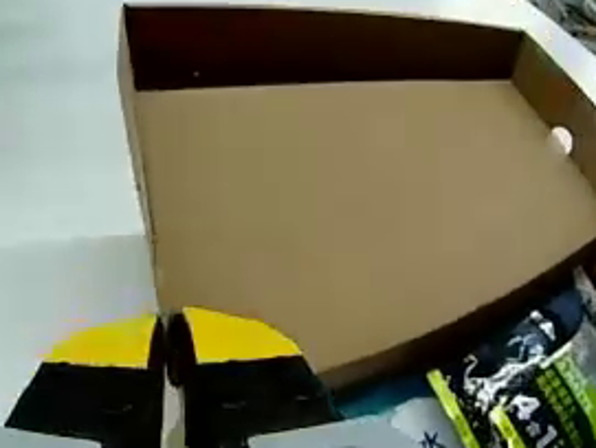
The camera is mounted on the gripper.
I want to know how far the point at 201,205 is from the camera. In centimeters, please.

18.9cm

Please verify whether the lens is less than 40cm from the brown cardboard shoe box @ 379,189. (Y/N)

Y

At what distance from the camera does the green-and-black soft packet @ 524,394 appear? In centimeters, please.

21.4cm

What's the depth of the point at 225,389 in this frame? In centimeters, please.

8.4cm

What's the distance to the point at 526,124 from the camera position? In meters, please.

0.299m

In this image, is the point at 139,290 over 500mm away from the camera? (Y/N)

N

